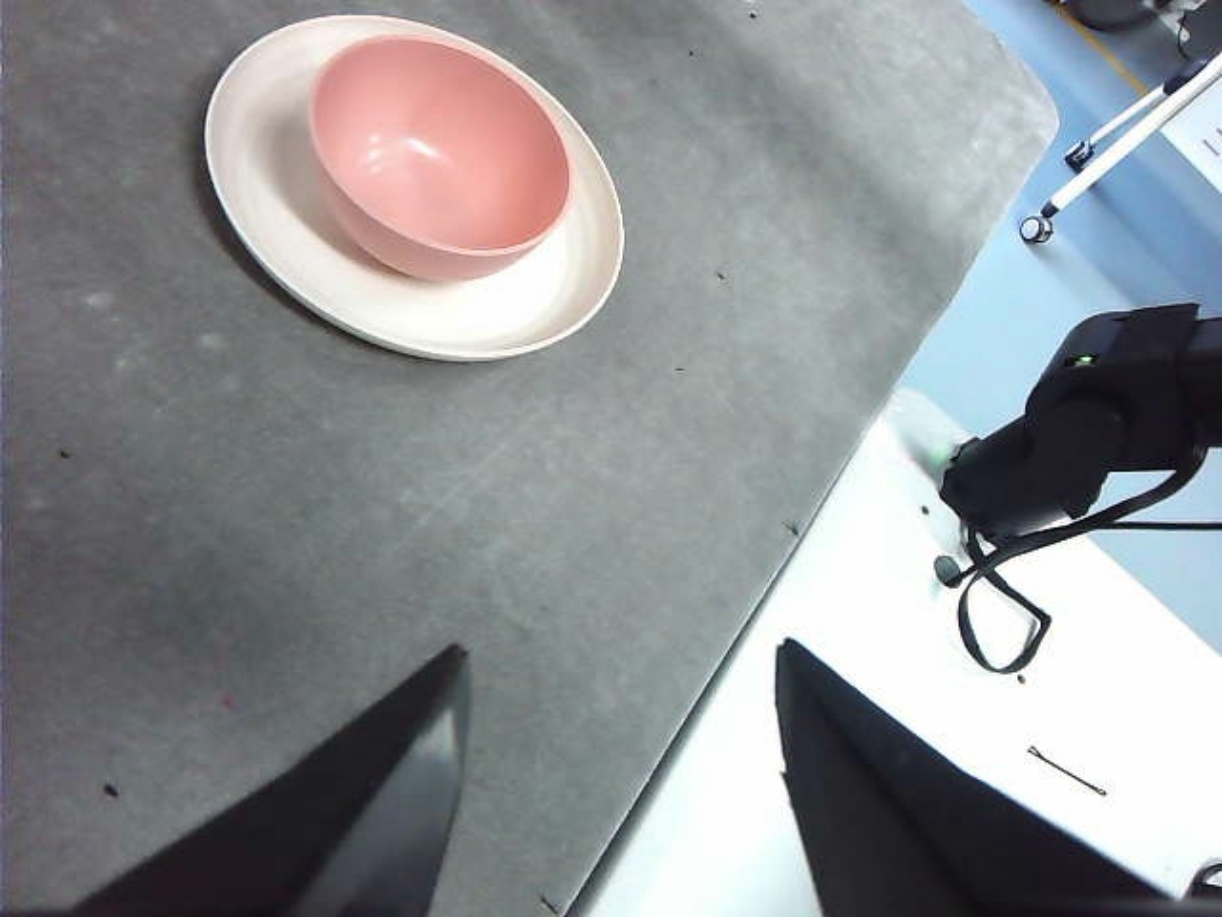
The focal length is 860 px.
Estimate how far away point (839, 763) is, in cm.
9.3
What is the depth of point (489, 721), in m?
0.352
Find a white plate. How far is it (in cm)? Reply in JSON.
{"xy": [520, 310], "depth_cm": 44.4}
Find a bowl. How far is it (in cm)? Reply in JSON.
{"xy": [443, 157], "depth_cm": 45.2}
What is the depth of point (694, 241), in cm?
52.7
